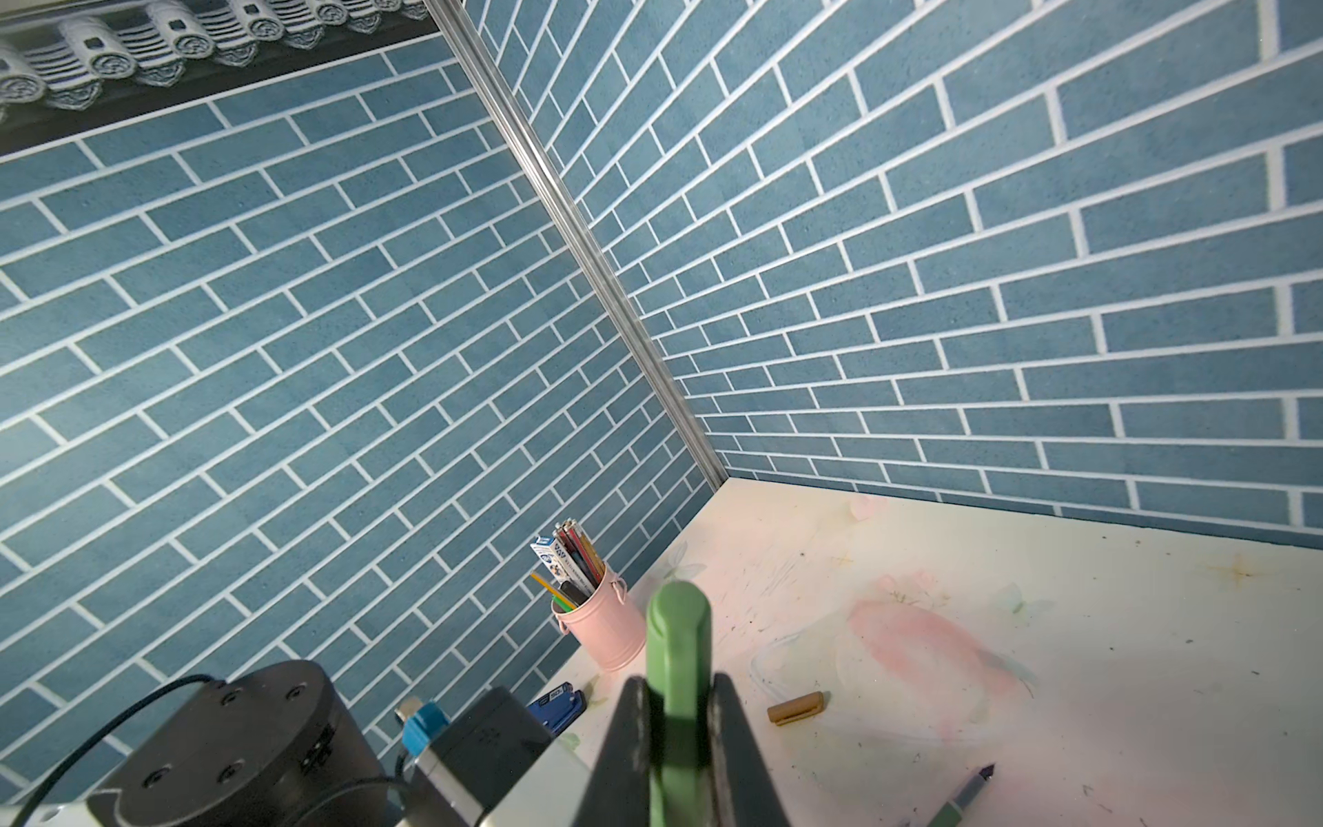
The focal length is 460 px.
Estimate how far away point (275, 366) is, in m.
0.583
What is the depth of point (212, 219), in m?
0.553
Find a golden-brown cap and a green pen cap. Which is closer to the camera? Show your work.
Golden-brown cap: pixel (794, 707), depth ~ 46.8 cm
Green pen cap: pixel (677, 629), depth ~ 8.6 cm
Depths: 8.6 < 46.8
Closer to the camera: green pen cap
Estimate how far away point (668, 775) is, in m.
0.083
